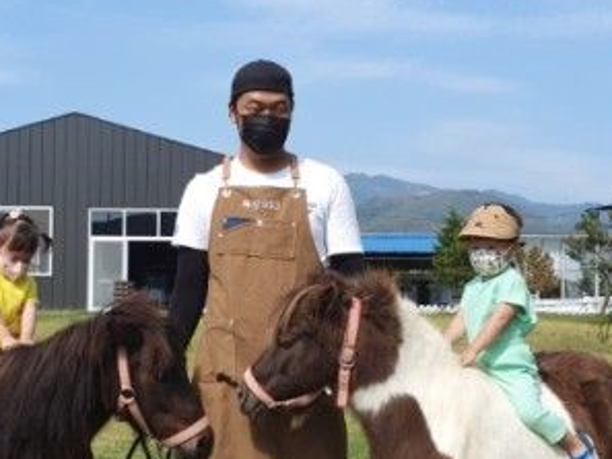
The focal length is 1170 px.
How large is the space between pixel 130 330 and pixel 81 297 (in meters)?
30.9

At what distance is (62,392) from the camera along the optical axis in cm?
465

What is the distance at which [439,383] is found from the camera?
4408 millimetres

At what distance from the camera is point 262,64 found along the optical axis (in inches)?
186

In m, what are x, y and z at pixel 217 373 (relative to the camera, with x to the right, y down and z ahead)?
(-0.35, 0.57, 4.59)

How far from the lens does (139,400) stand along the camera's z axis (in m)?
4.50

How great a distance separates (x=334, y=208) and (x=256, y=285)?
0.46 metres

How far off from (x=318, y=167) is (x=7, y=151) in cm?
3124

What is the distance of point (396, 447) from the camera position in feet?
14.2

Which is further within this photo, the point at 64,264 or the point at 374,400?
the point at 64,264

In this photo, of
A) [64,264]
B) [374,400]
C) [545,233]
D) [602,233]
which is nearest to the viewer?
[374,400]

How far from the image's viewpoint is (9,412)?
4.68m

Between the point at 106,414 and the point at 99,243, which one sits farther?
the point at 99,243

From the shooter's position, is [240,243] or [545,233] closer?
[240,243]

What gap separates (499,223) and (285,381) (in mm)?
1195

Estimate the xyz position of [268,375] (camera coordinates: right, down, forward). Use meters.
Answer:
(-0.14, 0.53, 4.22)

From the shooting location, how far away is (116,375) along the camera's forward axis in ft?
15.1

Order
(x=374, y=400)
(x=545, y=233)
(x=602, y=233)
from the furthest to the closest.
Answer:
(x=545, y=233), (x=602, y=233), (x=374, y=400)

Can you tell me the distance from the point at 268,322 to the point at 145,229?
3048 centimetres

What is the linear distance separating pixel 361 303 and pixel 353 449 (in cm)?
693

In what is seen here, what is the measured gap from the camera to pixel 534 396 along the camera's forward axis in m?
4.59

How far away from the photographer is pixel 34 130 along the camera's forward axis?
34.6 meters

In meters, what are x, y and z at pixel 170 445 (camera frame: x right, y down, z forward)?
(-0.52, 0.83, 4.42)
